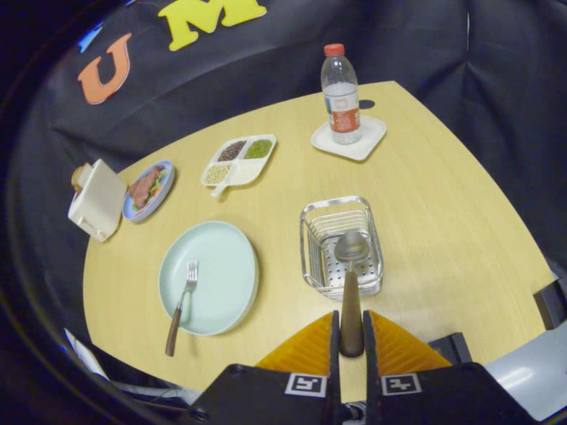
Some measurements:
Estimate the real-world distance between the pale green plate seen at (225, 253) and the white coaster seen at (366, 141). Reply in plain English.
About 34.9 cm, straight-line.
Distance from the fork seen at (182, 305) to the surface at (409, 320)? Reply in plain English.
I get 34.3 cm.
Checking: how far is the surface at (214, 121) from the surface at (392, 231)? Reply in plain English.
~79.8 cm
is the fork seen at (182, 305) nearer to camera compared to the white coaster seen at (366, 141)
yes
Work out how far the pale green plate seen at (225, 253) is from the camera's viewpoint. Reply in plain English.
Roughly 36.8 cm from the viewpoint.
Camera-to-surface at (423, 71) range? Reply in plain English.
Approximately 60.8 cm.
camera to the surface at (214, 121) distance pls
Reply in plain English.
Looks like 81.3 cm.
